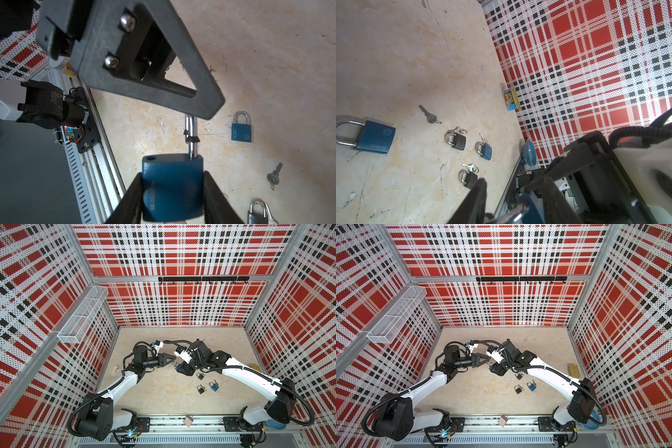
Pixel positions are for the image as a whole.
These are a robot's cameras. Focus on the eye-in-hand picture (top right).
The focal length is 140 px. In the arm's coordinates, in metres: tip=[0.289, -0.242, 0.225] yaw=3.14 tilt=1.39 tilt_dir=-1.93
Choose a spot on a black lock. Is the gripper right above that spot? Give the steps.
Black lock: pixel (457, 139)
Where the gripper would land: (356, 211)
Gap right in the picture: about 0.105 m
Gap up in the picture: about 0.135 m
Picture right, in the arm's axes = (cos(yaw), sin(yaw)) = (cos(3.14), sin(3.14)) = (-1.000, 0.002)
Picture up, in the arm's axes = (-sin(yaw), cos(yaw)) = (-0.002, -1.000)
Move = gap right * picture right + gap up * picture up = 0.105 * (-1.000, 0.002) + 0.135 * (-0.002, -1.000) = (-0.105, -0.135) m
New position = tip + move = (0.289, -0.242) + (-0.105, -0.135) = (0.184, -0.377) m
Distance to move = sqrt((-0.105)^2 + (-0.135)^2) = 0.171 m
Lined up (within 0.02 m)? 0.171 >= 0.02, so no
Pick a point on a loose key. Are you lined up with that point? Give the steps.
Loose key: pixel (429, 115)
Where the gripper would land: (356, 211)
Gap right in the picture: about 0.028 m
Gap up in the picture: about 0.151 m
Picture right, in the arm's axes = (cos(yaw), sin(yaw)) = (cos(3.14), sin(3.14)) = (-1.000, 0.002)
Picture up, in the arm's axes = (-sin(yaw), cos(yaw)) = (-0.002, -1.000)
Move = gap right * picture right + gap up * picture up = 0.028 * (-1.000, 0.002) + 0.151 * (-0.002, -1.000) = (-0.028, -0.151) m
New position = tip + move = (0.289, -0.242) + (-0.028, -0.151) = (0.261, -0.393) m
Distance to move = sqrt((-0.028)^2 + (-0.151)^2) = 0.154 m
Lined up (within 0.02 m)? 0.154 >= 0.02, so no
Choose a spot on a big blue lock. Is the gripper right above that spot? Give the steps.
Big blue lock: pixel (371, 136)
Where the gripper would land: (356, 211)
Gap right in the picture: about -0.034 m (measured parallel to the ground, though from here the point appears right of the landing spot)
Gap up in the picture: about 0.073 m
Picture right, in the arm's axes = (cos(yaw), sin(yaw)) = (cos(3.14), sin(3.14)) = (-1.000, 0.002)
Picture up, in the arm's axes = (-sin(yaw), cos(yaw)) = (-0.002, -1.000)
Move = gap right * picture right + gap up * picture up = -0.034 * (-1.000, 0.002) + 0.073 * (-0.002, -1.000) = (0.034, -0.073) m
New position = tip + move = (0.289, -0.242) + (0.034, -0.073) = (0.323, -0.315) m
Distance to move = sqrt(0.034^2 + (-0.073)^2) = 0.081 m
Lined up (within 0.02 m)? 0.081 >= 0.02, so no
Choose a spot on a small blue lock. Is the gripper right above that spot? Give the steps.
Small blue lock: pixel (485, 150)
Where the gripper would land: (356, 211)
Gap right in the picture: about 0.209 m
Gap up in the picture: about 0.151 m
Picture right, in the arm's axes = (cos(yaw), sin(yaw)) = (cos(3.14), sin(3.14)) = (-1.000, 0.002)
Picture up, in the arm's axes = (-sin(yaw), cos(yaw)) = (-0.002, -1.000)
Move = gap right * picture right + gap up * picture up = 0.209 * (-1.000, 0.002) + 0.151 * (-0.002, -1.000) = (-0.209, -0.151) m
New position = tip + move = (0.289, -0.242) + (-0.209, -0.151) = (0.080, -0.393) m
Distance to move = sqrt((-0.209)^2 + (-0.151)^2) = 0.258 m
Lined up (within 0.02 m)? 0.258 >= 0.02, so no
